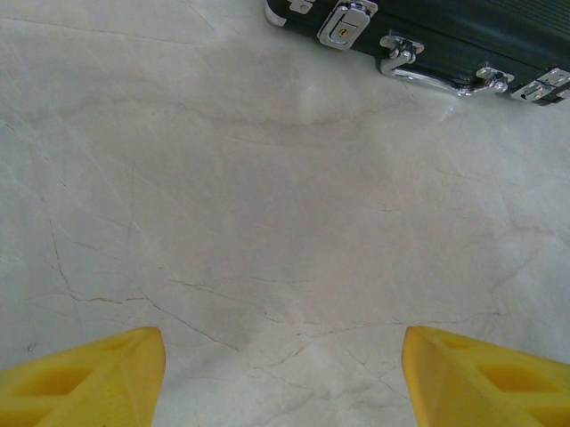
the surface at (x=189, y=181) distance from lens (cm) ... 21
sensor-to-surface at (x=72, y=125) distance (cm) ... 19
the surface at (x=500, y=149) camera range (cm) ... 32
